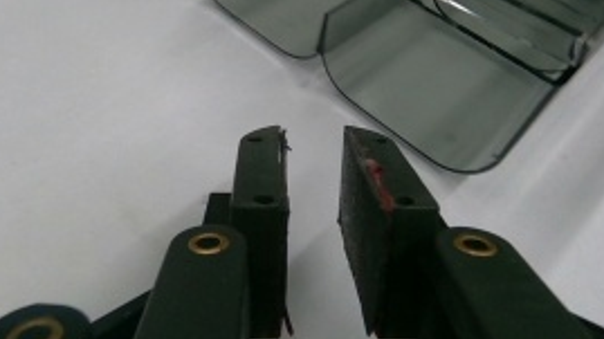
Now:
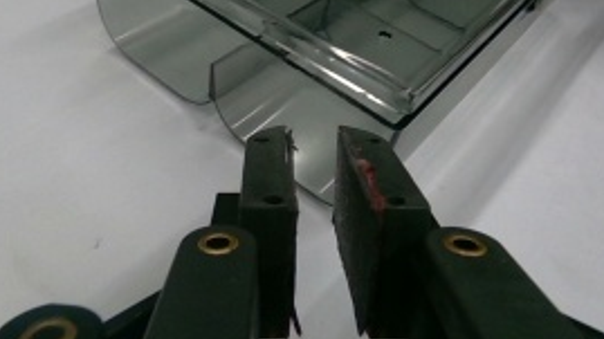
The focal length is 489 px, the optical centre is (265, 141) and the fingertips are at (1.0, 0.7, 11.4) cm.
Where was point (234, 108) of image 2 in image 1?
[343, 63]
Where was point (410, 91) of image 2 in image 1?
[583, 38]
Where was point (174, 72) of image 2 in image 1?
[276, 24]
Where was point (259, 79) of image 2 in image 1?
[375, 29]
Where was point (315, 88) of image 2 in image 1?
[442, 39]
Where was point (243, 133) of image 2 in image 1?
[350, 91]
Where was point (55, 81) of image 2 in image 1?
[149, 32]
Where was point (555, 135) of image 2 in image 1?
out of view
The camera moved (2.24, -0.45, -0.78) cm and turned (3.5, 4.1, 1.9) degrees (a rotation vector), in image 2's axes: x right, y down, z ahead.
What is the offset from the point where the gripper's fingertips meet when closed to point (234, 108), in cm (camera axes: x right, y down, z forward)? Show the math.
Same point in image 1: (343, 63)
Lens distortion: small
Corrected for the turn = (343, 63) rotated by (-3.5, -4.1, -1.9) degrees = (305, 92)
Parallax in x = 305 - 234 = 71 px
Pixels from centre = 305 - 265 = 40 px
Depth = (focal length * move right - pixels from centre * move ahead) / parallax = (489 * 2.24 - 40 * (-0.78)) / 71 = (1095.36 - (-31.2)) / 71 = 1126.56 / 71 = 15.9 cm
Right of the camera = (x - centre x) * depth / focal length = (234 - 265) * 15.9 / 489 = -1.0 cm
Down from the camera = (y - centre y) * depth / focal length = (108 - 141) * 15.9 / 489 = -1.1 cm
Offset = (right, down, depth) - fingertips = (-1.0, -1.1, 15.9) - (1.0, 0.7, 11.4) = (-2.0, -1.8, 4.5) cm
Between the fingers? no
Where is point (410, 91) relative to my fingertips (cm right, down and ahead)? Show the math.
Same point in image 1: (583, 38)
Lens distortion: small
Corrected for the turn = (583, 38) rotated by (-3.5, -4.1, -1.9) degrees = (529, 63)
Parallax in x = 529 - 410 = 119 px
Pixels from centre = 529 - 265 = 264 px
Depth = (focal length * move right - pixels from centre * move ahead) / parallax = (489 * 2.24 - 264 * (-0.78)) / 119 = (1095.36 - (-205.92)) / 119 = 1301.28 / 119 = 10.9 cm
Right of the camera = (x - centre x) * depth / focal length = (410 - 265) * 10.9 / 489 = 3.2 cm
Down from the camera = (y - centre y) * depth / focal length = (91 - 141) * 10.9 / 489 = -1.1 cm
Offset = (right, down, depth) - fingertips = (3.2, -1.1, 10.9) - (1.0, 0.7, 11.4) = (2.2, -1.8, -0.5) cm
Between the fingers? no
